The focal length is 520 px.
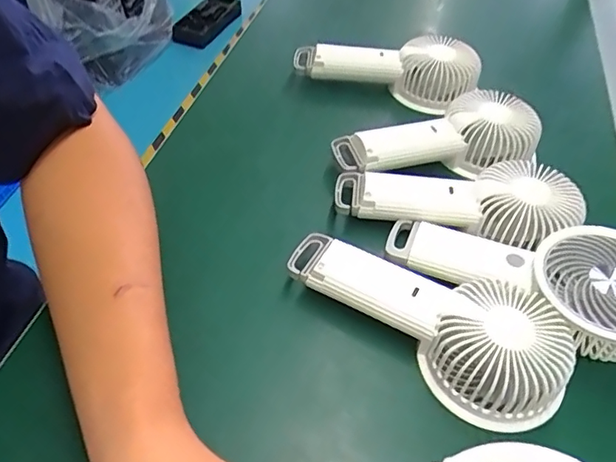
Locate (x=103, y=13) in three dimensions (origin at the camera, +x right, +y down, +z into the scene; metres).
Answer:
(-0.574, -0.611, 1.459)

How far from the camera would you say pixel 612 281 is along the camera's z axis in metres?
0.329

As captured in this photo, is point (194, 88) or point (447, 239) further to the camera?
point (194, 88)

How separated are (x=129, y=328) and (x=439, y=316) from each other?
176mm

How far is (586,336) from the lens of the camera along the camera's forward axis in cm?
31.9

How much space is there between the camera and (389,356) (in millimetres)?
337

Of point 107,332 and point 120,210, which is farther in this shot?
point 120,210

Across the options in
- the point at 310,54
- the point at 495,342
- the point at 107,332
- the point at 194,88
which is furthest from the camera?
the point at 194,88

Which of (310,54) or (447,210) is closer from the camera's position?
(447,210)

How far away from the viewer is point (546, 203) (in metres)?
0.373

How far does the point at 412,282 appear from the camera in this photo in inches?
13.08

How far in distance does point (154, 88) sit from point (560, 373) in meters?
1.747

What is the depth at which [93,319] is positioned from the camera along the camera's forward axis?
0.276 m

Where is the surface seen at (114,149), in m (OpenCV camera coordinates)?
(-0.126, -0.053, 0.339)

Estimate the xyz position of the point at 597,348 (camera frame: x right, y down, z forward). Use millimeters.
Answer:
(181, 74, 325)

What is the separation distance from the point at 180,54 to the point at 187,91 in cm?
19.3

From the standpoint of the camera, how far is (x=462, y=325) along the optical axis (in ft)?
0.995

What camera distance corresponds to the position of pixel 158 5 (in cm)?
157.2

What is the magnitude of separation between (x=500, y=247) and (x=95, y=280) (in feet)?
0.861

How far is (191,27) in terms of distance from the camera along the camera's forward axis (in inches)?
70.67

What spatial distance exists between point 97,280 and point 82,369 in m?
0.048

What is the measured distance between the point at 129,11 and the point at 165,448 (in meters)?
1.606

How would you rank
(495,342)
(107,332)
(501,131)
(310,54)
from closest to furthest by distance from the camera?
(107,332) → (495,342) → (501,131) → (310,54)
